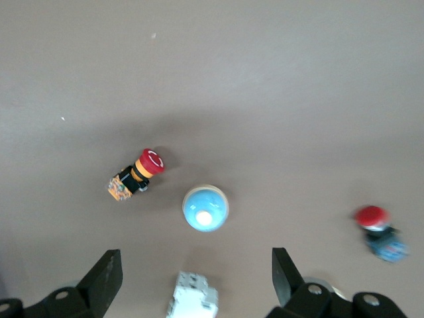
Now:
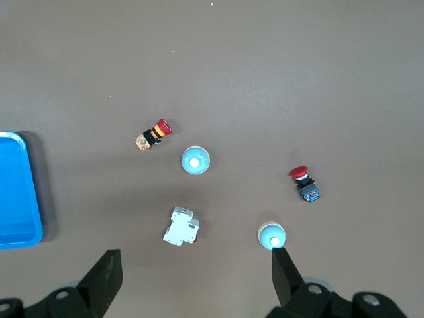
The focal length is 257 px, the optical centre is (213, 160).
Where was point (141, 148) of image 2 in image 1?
[118, 198]
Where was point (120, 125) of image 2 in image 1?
[83, 161]
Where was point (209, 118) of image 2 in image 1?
[221, 140]
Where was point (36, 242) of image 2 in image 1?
out of view
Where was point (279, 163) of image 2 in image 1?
[337, 202]
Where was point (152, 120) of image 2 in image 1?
[132, 150]
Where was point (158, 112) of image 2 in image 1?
[140, 138]
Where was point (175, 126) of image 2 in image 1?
[170, 158]
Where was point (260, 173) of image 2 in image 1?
[307, 219]
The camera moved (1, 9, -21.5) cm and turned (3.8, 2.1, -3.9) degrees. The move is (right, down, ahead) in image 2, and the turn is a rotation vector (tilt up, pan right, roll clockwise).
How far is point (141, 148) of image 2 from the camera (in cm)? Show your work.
In image 1: (118, 198)
Lens distortion: small
With the camera's turn undone = (118, 198) rotated by (-3.8, -2.1, 3.9) degrees = (103, 209)
Shift in y = 209 - 148 = 61 px
Pixels from centre = 209 - 160 = 49 px
Depth = (focal length · move down - pixels from centre · move ahead) / shift = (257 · 9 - 49 · (-21.5)) / 61 = (2313 - (-1053.5)) / 61 = 3366.5 / 61 = 55.2 cm
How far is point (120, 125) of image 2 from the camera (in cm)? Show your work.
In image 1: (83, 161)
Lens distortion: small
With the camera's turn undone = (83, 161) rotated by (-3.8, -2.1, 3.9) degrees = (70, 169)
Shift in x = 70 - 120 = -50 px
Pixels from centre = 70 - 213 = -143 px
Depth = (focal length · move right - pixels from centre · move ahead) / shift = (257 · 1 - (-143) · (-21.5)) / (-50) = (257 - 3074.5) / (-50) = -2817.5 / (-50) = 56.4 cm
